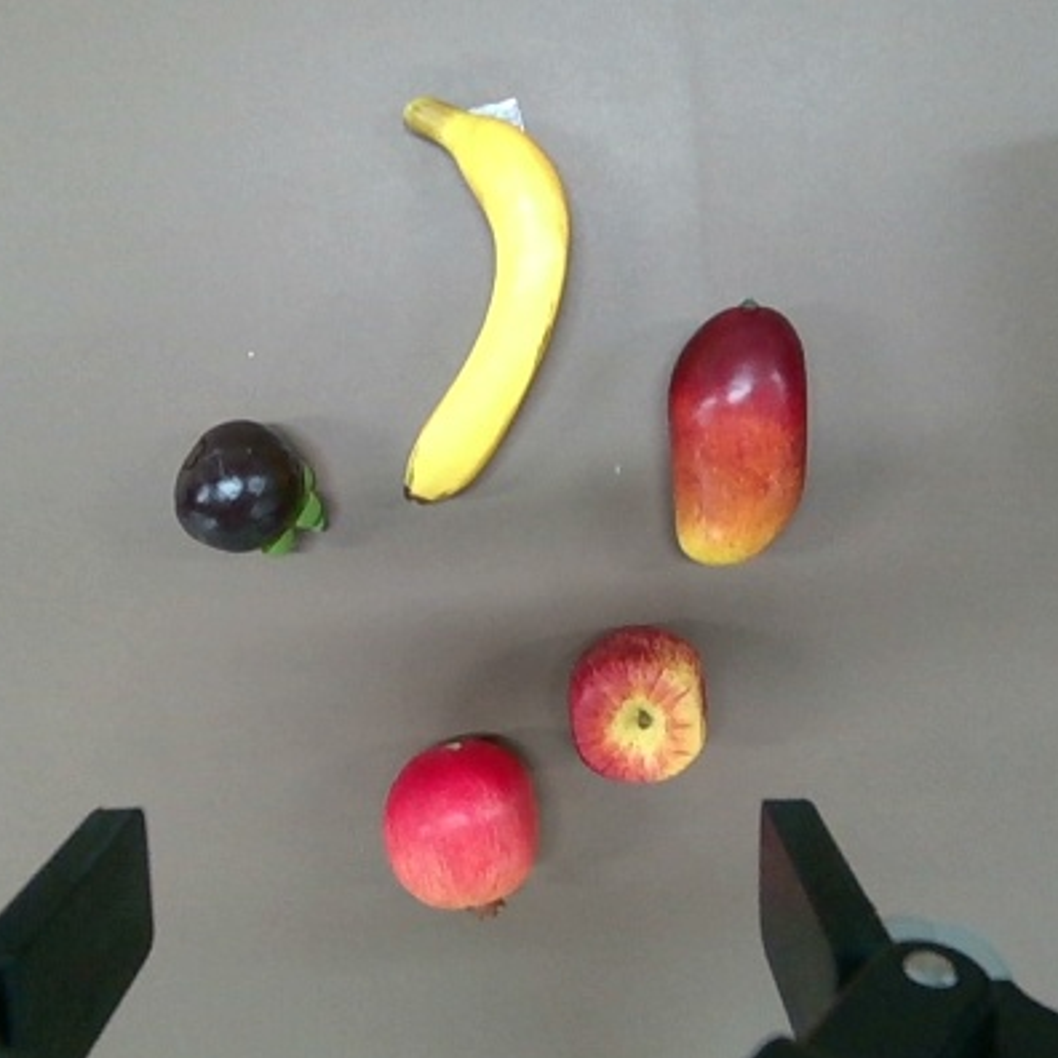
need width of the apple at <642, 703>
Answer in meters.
I'd put it at 0.061 m.
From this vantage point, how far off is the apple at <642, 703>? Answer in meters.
Estimated at 0.470 m.
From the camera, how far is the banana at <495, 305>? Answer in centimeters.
Its depth is about 47.6 cm.
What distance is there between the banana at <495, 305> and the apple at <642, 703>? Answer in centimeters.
Roughly 19.3 cm.
